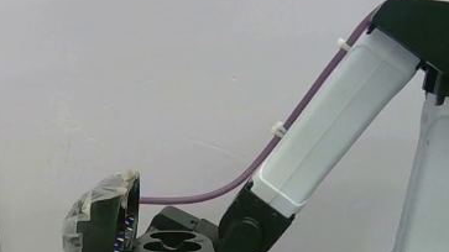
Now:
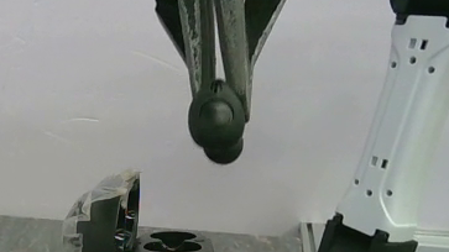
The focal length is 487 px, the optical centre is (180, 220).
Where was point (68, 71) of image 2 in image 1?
[134, 162]
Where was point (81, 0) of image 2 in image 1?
[142, 101]
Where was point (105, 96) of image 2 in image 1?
[168, 182]
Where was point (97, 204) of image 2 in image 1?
moved
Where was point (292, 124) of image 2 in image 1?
[345, 194]
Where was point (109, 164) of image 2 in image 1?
hidden
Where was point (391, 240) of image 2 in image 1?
moved
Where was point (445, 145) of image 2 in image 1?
out of view
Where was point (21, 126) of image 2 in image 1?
hidden
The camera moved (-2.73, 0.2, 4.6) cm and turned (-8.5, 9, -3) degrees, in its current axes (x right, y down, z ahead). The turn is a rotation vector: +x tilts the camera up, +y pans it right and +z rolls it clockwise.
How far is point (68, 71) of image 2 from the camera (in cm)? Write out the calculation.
In image 1: (134, 162)
Lens distortion: small
Without the rotation = (134, 162) rotated by (8.5, -9, 3) degrees = (58, 79)
Parallax in x = 58 - 68 = -10 px
Pixels from centre = 58 - 180 = -122 px
Depth = (focal length * move right - pixels from centre * move ahead) / parallax = (487 * (-2.73) - (-122) * 4.6) / (-10) = (-1329.51 - (-561.2)) / (-10) = -768.31 / (-10) = 76.8 cm
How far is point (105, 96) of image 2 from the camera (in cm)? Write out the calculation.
In image 1: (168, 182)
Lens distortion: small
Without the rotation = (168, 182) rotated by (8.5, -9, 3) degrees = (93, 104)
Parallax in x = 93 - 105 = -12 px
Pixels from centre = 93 - 180 = -87 px
Depth = (focal length * move right - pixels from centre * move ahead) / parallax = (487 * (-2.73) - (-87) * 4.6) / (-12) = (-1329.51 - (-400.2)) / (-12) = -929.31 / (-12) = 77.4 cm
